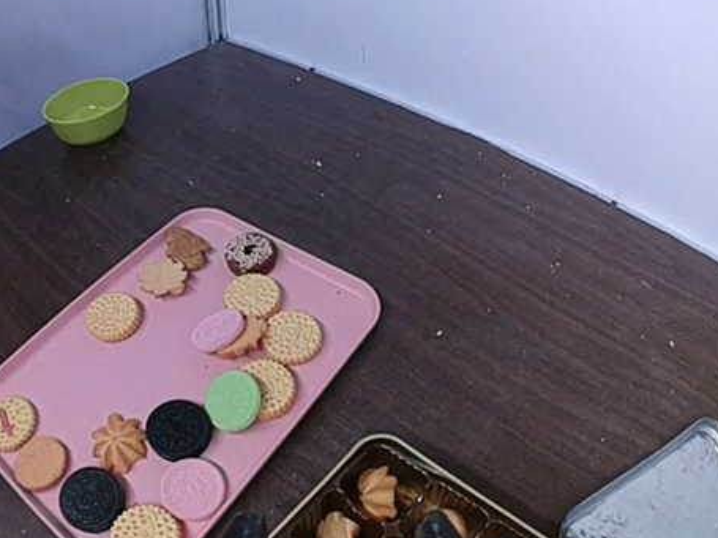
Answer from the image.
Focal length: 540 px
Pushing the brown leaf-shaped cookie at pixel [377, 488] over toward the black cookie at pixel [177, 426]: left or right, camera view?

Left.

Would panning the wrist camera slightly left bring the pink tray at pixel [79, 379] nearer the image centre?

Yes.

If the black cookie at pixel [177, 426] is dragged toward the brown leaf-shaped cookie at pixel [377, 488], which side of the black cookie at pixel [177, 426] leads, left or right?

Right.

